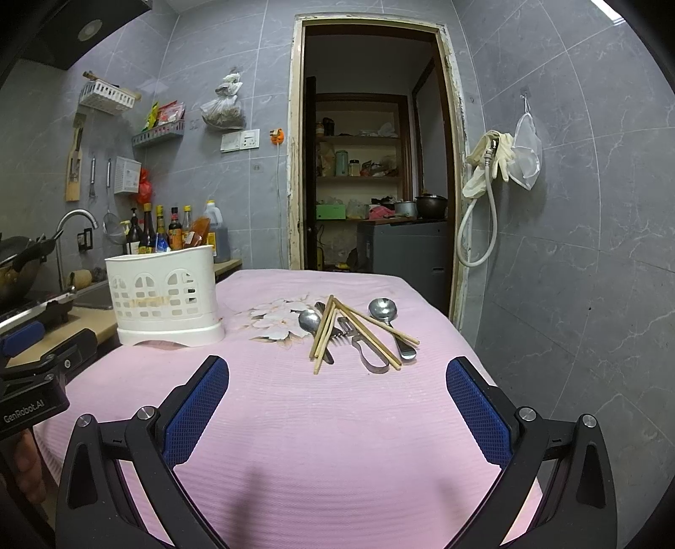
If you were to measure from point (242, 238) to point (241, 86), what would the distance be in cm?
69.8

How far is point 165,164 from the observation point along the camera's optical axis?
92.3cm

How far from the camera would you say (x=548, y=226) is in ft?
1.918

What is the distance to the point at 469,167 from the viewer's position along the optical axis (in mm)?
912

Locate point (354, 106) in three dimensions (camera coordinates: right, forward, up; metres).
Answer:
(0.177, 2.002, 1.629)

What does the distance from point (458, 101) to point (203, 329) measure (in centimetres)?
124.8

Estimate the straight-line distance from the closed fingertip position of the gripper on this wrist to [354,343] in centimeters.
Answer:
19.9

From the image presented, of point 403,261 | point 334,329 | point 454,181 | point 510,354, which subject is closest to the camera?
point 334,329

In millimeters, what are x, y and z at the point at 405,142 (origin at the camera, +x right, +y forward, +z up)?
(615, 1969, 1220)

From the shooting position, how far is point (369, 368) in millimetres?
264

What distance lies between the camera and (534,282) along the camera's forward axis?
0.671 m

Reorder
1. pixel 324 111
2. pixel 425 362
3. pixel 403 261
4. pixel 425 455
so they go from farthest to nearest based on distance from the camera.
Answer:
pixel 324 111, pixel 403 261, pixel 425 362, pixel 425 455

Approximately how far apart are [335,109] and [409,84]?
73.8cm

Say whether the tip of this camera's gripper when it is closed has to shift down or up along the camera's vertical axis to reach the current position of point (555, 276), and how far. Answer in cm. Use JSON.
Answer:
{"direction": "up", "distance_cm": 5.4}

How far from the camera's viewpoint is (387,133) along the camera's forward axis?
6.611ft

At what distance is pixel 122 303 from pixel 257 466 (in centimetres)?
30.1

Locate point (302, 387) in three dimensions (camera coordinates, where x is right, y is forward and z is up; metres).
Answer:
(-0.031, 0.232, -0.099)

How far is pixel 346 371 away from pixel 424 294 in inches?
50.48

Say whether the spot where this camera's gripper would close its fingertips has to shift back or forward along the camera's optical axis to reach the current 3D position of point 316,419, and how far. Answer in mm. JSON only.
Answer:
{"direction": "forward", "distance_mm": 57}

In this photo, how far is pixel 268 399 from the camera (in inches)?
8.26

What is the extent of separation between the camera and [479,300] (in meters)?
1.033

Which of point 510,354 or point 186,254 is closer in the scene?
point 186,254

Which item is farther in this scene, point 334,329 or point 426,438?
point 334,329

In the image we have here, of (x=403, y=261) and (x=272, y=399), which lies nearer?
(x=272, y=399)

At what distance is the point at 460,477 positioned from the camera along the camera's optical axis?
0.117 m

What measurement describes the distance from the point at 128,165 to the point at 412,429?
124.2cm

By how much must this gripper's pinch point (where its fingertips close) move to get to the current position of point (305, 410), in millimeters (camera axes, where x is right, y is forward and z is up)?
(-26, 69, -70)
